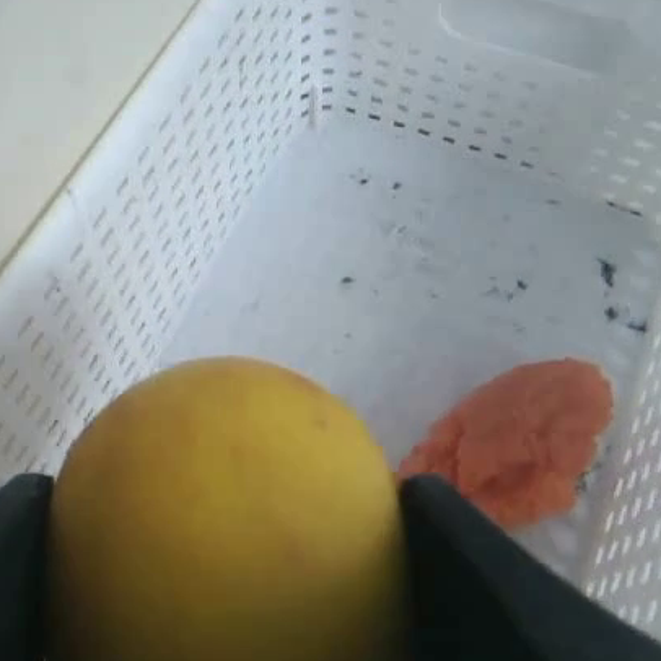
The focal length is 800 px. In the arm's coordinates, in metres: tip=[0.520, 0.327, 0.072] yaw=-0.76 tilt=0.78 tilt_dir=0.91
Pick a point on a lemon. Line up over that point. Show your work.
Lemon: at (227, 490)
Where the gripper would land: (219, 522)
Gap right in the image ≈ 0.003 m
Gap up in the image ≈ -0.001 m
Image right, in the arm's axes = (cos(yaw), sin(yaw)) = (cos(-0.76), sin(-0.76)) = (0.725, -0.689)
Image up, in the arm's axes = (-sin(yaw), cos(yaw)) = (0.689, 0.725)
Move = gap right * image right + gap up * image up = 0.003 * (0.725, -0.689) + (-0.001) * (0.689, 0.725) = (0.001, -0.003) m
Target = tip + move = (0.520, 0.327) + (0.001, -0.003) = (0.521, 0.324) m
Length of the move = sqrt(0.001^2 + (-0.003)^2) = 0.003 m
Already lined up (within 0.02 m)? 0.003 < 0.02, so yes
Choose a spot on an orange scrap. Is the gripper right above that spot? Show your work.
Orange scrap: at (512, 442)
Where the gripper would land: (219, 522)
Gap right in the image ≈ 0.064 m
Gap up in the image ≈ 0.030 m
Image right, in the arm's axes = (cos(yaw), sin(yaw)) = (cos(-0.76), sin(-0.76)) = (0.725, -0.689)
Image up, in the arm's axes = (-sin(yaw), cos(yaw)) = (0.689, 0.725)
Move = gap right * image right + gap up * image up = 0.064 * (0.725, -0.689) + 0.030 * (0.689, 0.725) = (0.067, -0.022) m
Target = tip + move = (0.520, 0.327) + (0.067, -0.022) = (0.587, 0.305) m
Length of the move = sqrt(0.067^2 + (-0.022)^2) = 0.071 m
Lined up (within 0.02 m)? 0.071 >= 0.02, so no
